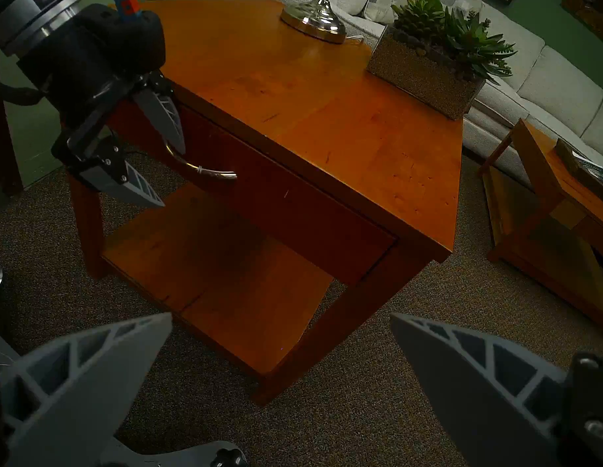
In this image, the depth of the shut drawer @ (299, 199) is roughly 13.2 inches.
Comparing the surface at (440, 65) with the surface at (374, 205), the nearer to the camera is the surface at (374, 205).
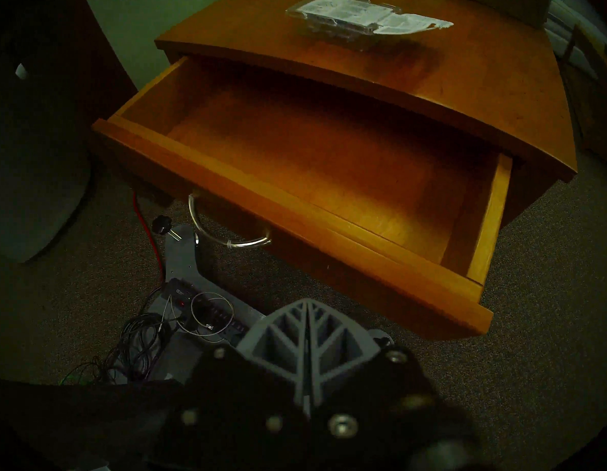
In this image, the depth of the handle @ (246, 244) is roughly 9.1 inches.
Comparing the drawer @ (302, 211) with the package @ (352, 11), the nearer to the camera is the drawer.
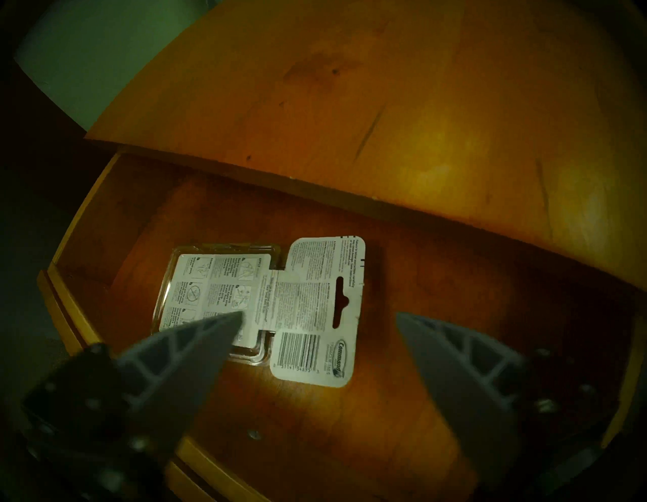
In this image, the depth of the package @ (266, 308) is roughly 6.7 inches.
Comparing the surface at (281, 245) with the surface at (510, 96), the nearer to the camera is the surface at (510, 96).
